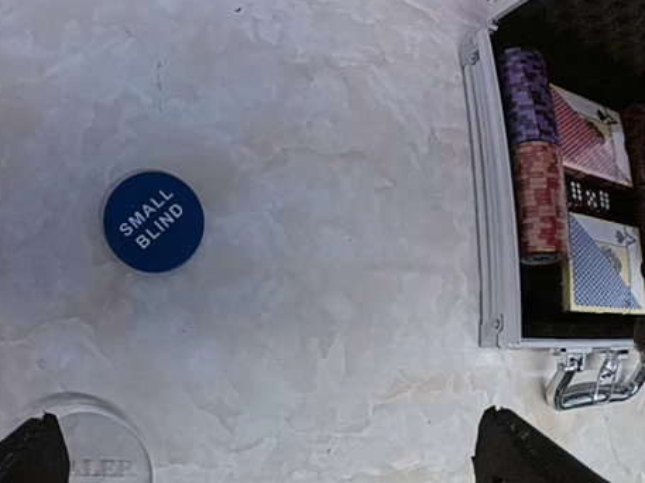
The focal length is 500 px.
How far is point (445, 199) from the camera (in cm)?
28.3
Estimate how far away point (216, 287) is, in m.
0.234
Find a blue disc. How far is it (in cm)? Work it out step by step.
Position in the image: (153, 211)
Edge pixels: (103, 221), (203, 221)
Apparent size = 203 − 103 = 100 px
Real size ≈ 4.8 cm
Depth = focal length × real size ÷ apparent size = 500 × 4.8 ÷ 100 = 24.0 cm
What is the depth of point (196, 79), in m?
0.265
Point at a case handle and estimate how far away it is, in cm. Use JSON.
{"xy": [563, 394], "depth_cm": 25.4}
